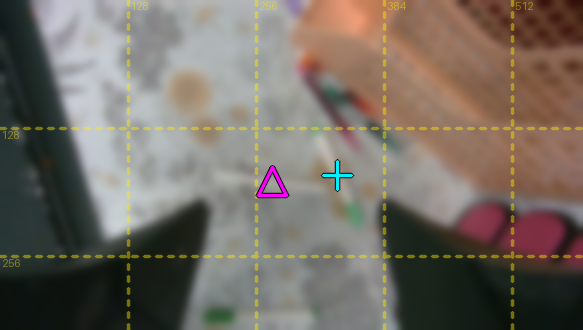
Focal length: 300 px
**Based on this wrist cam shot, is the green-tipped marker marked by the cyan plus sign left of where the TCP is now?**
No.

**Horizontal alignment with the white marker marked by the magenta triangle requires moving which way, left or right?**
Left.

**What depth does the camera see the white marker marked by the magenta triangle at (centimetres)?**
Around 30.9 cm.

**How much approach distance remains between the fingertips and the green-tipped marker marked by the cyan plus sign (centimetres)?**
Around 12.2 cm.

